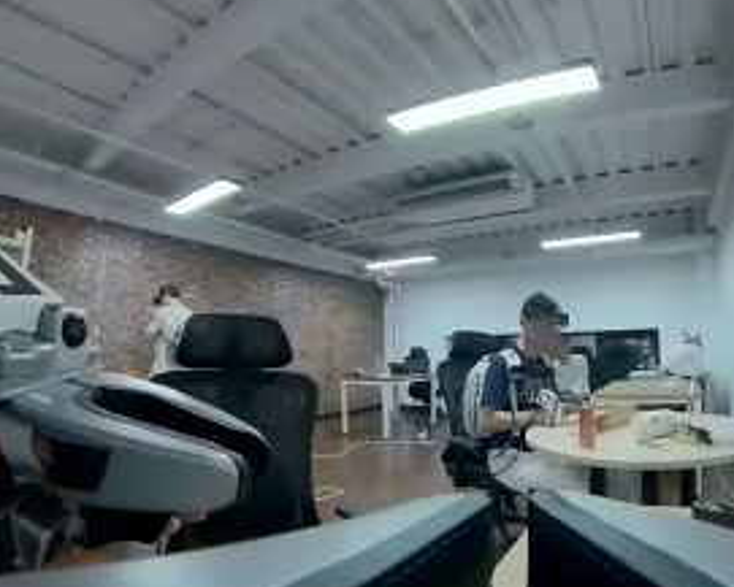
So how far away from us is point <293, 444> in this picture? Answer in a sentence. Along the camera's viewing axis, point <293, 444> is 1.30 m out.
From the camera, how far is point <188, 423>? Answer in a sentence. The image puts point <188, 423> at a depth of 0.22 m.
Let me know the depth of point <445, 212>. Answer in a sentence. The range from the camera to point <445, 212> is 4.39 m.
What's the range from the camera to point <543, 301>? Answer in a sentence. Point <543, 301> sits 1.86 m from the camera.
